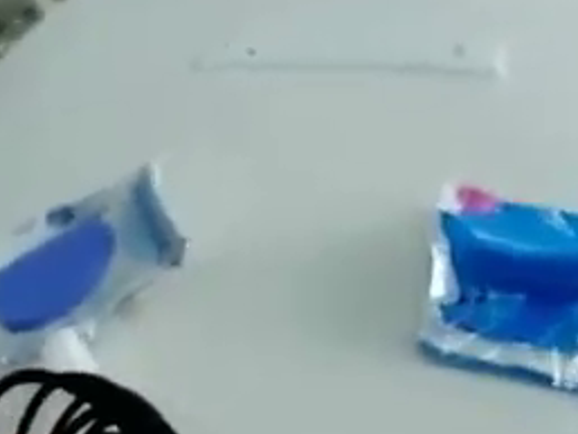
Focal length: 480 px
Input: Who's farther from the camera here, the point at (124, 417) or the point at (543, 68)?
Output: point at (543, 68)
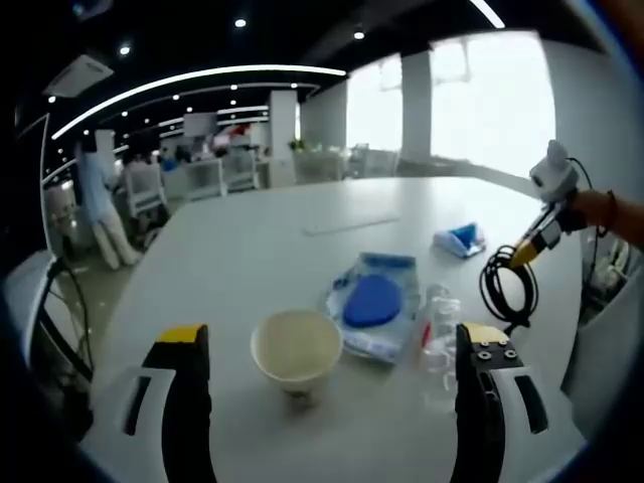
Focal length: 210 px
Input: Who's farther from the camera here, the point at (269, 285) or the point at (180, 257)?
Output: point at (180, 257)
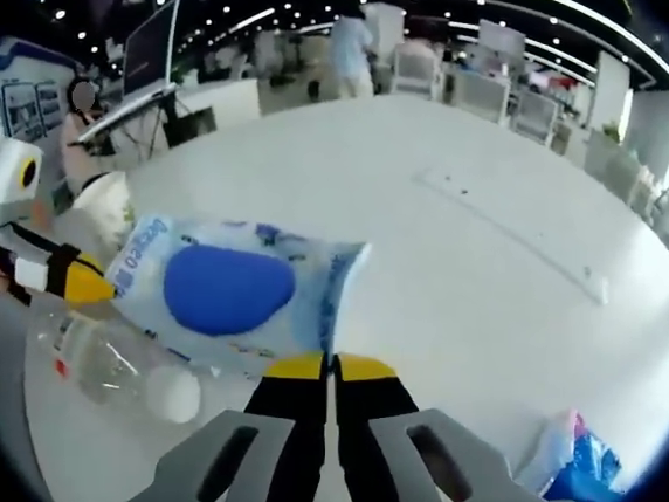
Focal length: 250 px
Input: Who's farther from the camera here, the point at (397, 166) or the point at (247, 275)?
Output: point at (397, 166)
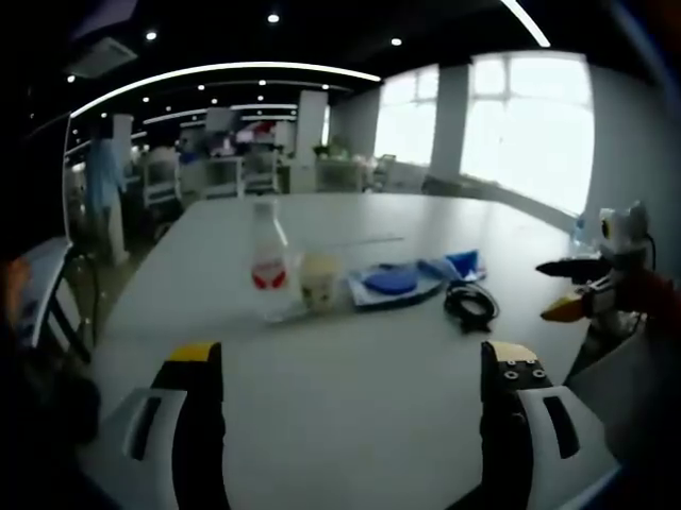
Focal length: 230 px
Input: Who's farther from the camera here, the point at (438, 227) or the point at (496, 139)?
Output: point at (496, 139)
